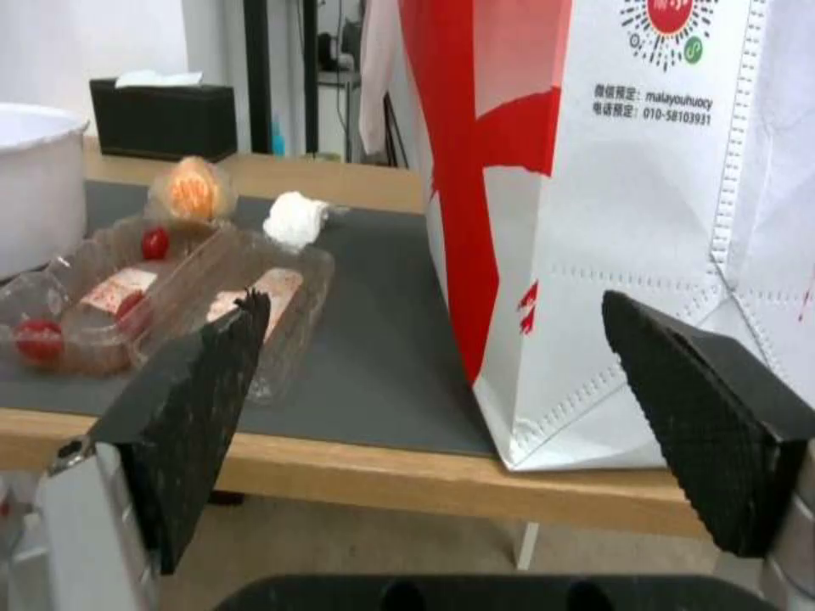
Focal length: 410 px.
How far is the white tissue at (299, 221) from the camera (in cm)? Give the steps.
Physical span: about 7.0 cm
Opposite edges: (270, 209), (320, 230)
Span in pixels = sqrt((320 - 270)^2 + (230 - 209)^2) = 54 px
Depth = focal length * physical span / span in pixels = 410 * 7.0 / 54 = 53.1 cm
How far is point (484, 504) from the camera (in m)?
0.24
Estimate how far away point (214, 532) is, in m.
1.12
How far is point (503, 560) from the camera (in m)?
1.14
